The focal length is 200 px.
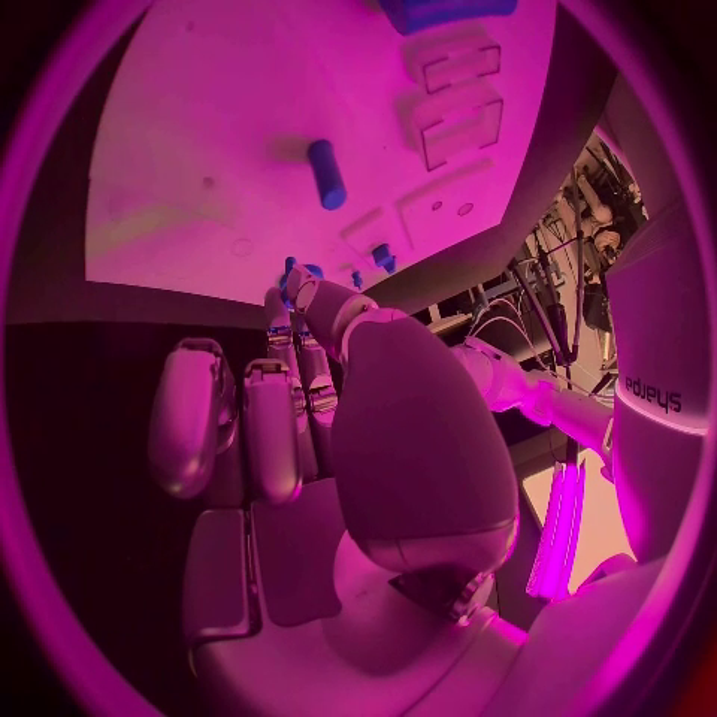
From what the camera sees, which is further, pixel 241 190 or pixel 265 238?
pixel 265 238

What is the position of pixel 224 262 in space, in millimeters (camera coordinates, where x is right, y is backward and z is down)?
(-134, -175, -79)

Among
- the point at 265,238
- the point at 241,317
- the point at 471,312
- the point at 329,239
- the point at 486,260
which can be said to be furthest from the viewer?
the point at 471,312

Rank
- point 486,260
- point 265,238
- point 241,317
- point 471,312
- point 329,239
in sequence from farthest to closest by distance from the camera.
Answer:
1. point 471,312
2. point 486,260
3. point 241,317
4. point 329,239
5. point 265,238

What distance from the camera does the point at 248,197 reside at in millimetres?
123

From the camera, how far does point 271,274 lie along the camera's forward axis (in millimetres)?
228

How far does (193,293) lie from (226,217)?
0.383 feet

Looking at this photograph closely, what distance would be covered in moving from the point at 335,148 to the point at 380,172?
48 mm

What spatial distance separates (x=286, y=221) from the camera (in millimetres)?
164

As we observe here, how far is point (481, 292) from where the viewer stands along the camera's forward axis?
114.4 cm

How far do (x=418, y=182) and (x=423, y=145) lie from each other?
6.0 cm

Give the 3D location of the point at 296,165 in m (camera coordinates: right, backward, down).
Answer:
(-0.040, -0.114, -0.108)

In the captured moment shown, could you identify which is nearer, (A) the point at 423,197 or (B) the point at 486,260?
(A) the point at 423,197

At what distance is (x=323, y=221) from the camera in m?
0.182

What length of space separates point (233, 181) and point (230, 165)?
12mm

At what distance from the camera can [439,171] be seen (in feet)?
0.497

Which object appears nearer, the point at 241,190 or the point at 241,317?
the point at 241,190

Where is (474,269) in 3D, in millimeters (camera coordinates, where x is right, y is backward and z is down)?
(324, -469, -189)

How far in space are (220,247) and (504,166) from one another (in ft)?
1.002

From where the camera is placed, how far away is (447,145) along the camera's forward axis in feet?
0.362

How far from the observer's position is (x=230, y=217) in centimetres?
13.0

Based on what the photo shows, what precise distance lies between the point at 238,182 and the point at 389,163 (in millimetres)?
119

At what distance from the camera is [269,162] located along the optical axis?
0.341 ft
